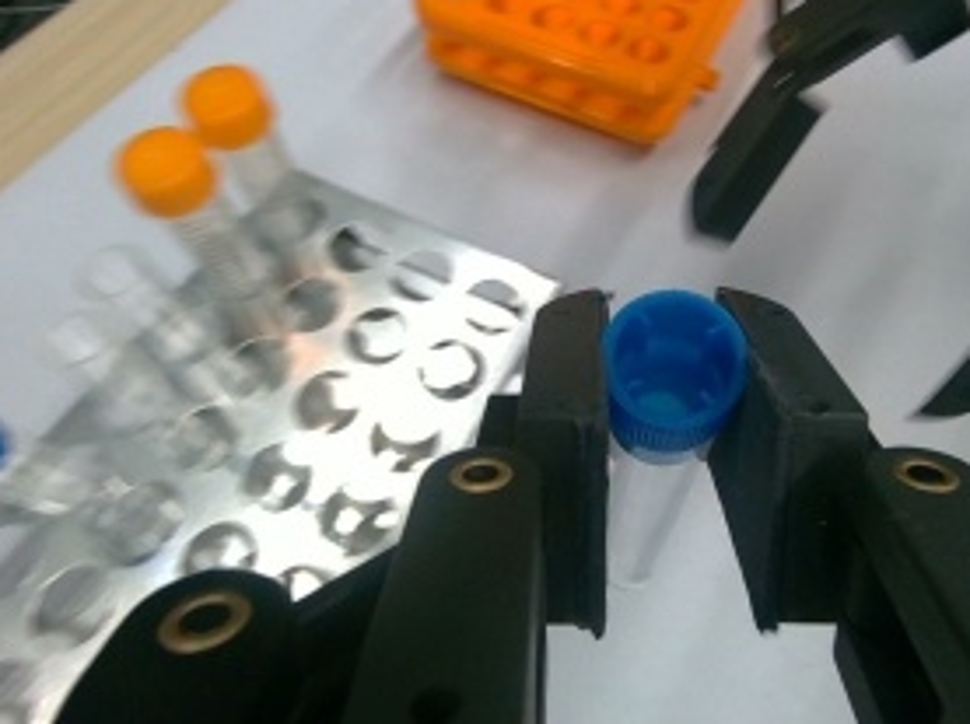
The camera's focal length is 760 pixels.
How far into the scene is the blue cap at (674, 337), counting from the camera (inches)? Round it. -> 4 inches
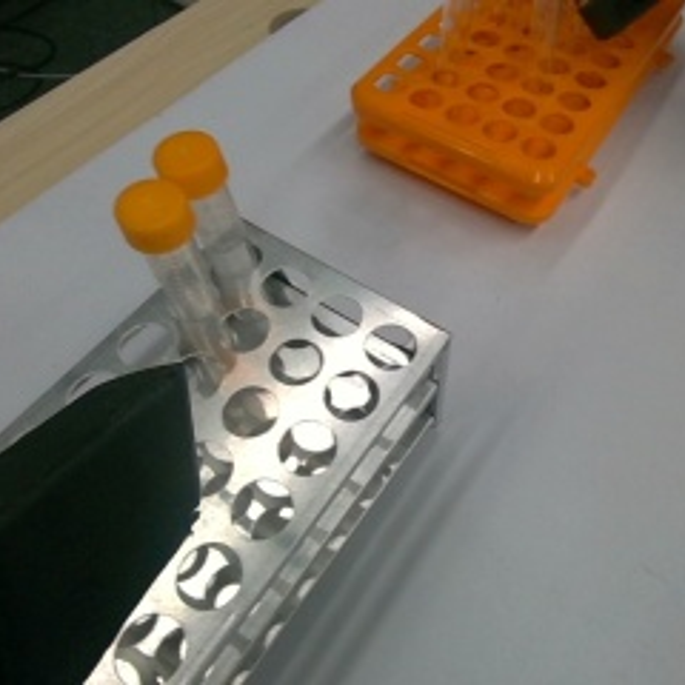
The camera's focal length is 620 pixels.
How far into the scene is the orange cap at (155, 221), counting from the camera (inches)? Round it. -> 7 inches
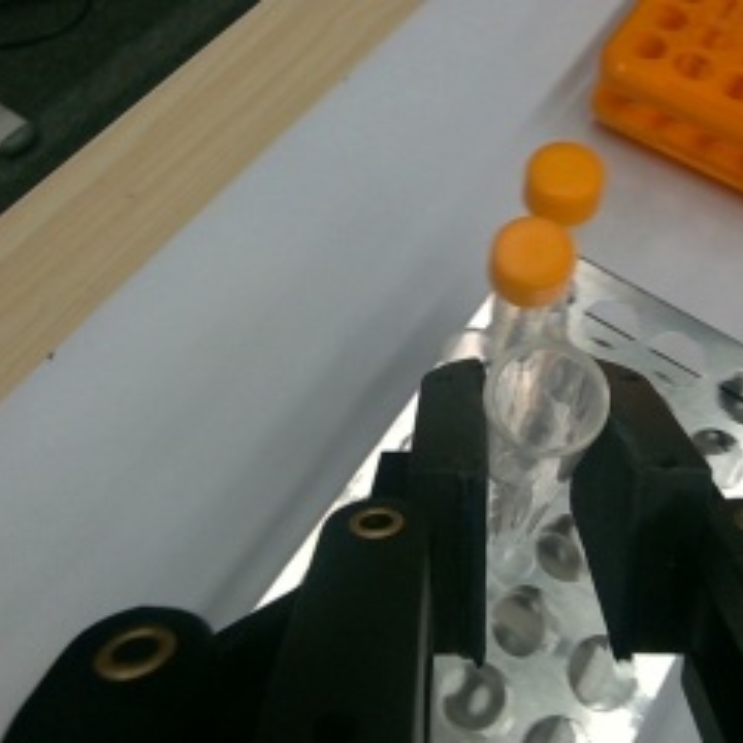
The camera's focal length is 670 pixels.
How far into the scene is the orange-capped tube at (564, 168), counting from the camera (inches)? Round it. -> 7 inches
